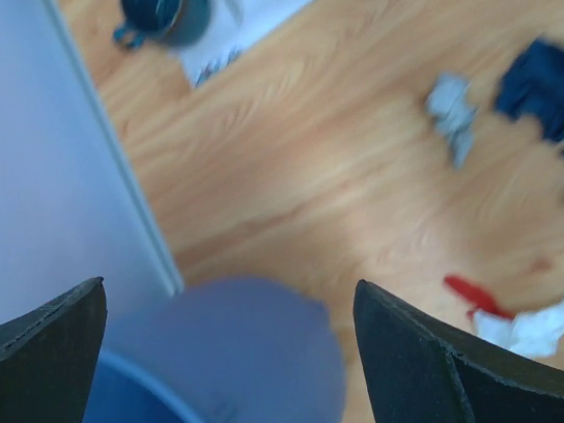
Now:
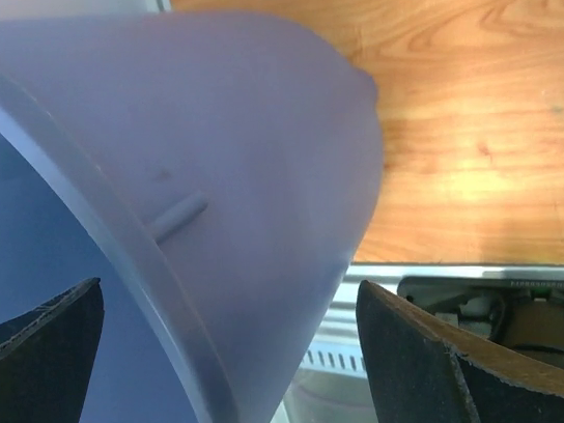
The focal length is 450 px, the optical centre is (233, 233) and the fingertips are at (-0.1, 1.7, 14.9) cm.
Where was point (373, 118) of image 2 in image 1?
[329, 333]
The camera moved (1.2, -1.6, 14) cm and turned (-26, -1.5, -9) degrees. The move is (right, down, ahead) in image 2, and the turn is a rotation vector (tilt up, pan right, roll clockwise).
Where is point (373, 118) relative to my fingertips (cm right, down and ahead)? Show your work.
Same point in image 1: (329, 333)
Lens distortion: small
With the camera's turn undone = (329, 333) rotated by (26, 1.5, 9) degrees = (341, 141)
Disparity in x = 341 - 373 = -32 px
Pixels from centre = 341 - 233 = 108 px
Depth = (focal length * move right - pixels from centre * move ahead) / disparity = (450 * 1.2 - 108 * 14) / (-32) = (540 - 1512) / (-32) = -972 / (-32) = 30.4 cm
Right of the camera = (x - centre x) * depth / focal length = (373 - 233) * 30.4 / 450 = 9.5 cm
Down from the camera = (y - centre y) * depth / focal length = (118 - 233) * 30.4 / 450 = -7.8 cm
From the fingertips = (right, down, depth) - fingertips = (9.5, -7.8, 30.4) - (-0.1, 1.7, 14.9) = (9.6, -9.5, 15.5) cm
Would closing now pinch that exact spot? no
